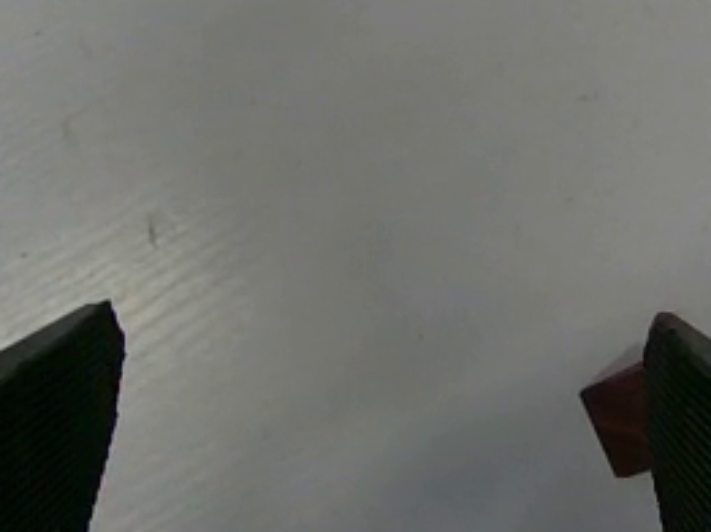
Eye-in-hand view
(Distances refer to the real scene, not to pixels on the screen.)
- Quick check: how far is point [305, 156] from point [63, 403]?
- 206 millimeters.
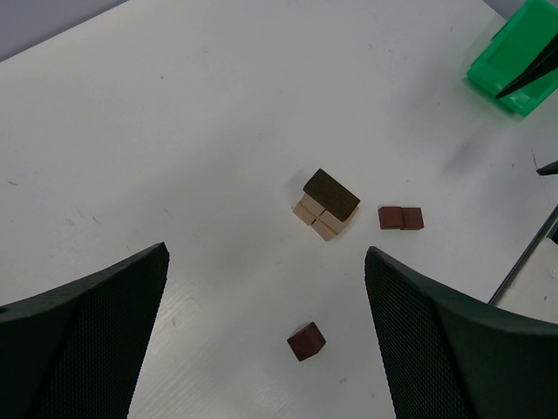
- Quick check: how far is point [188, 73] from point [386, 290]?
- 484 millimeters.
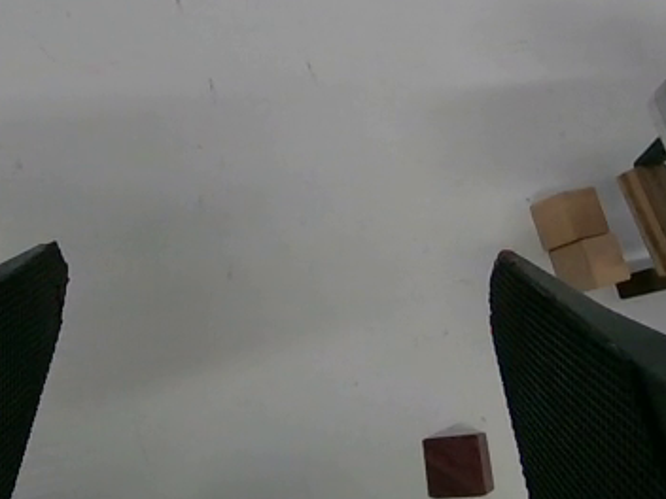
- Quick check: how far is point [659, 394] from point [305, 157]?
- 346 millimeters.
